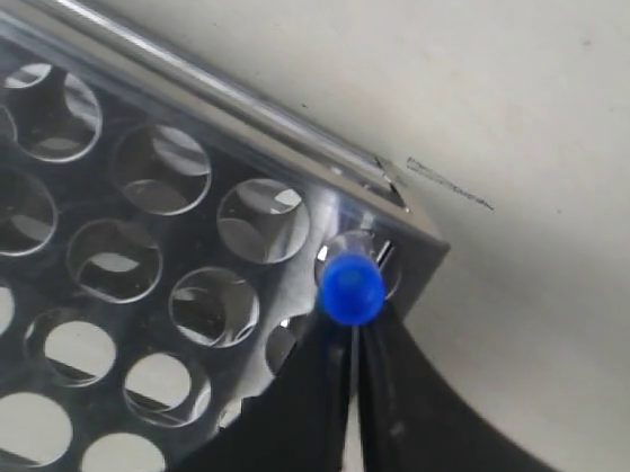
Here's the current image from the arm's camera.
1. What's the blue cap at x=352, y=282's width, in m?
0.012 m.
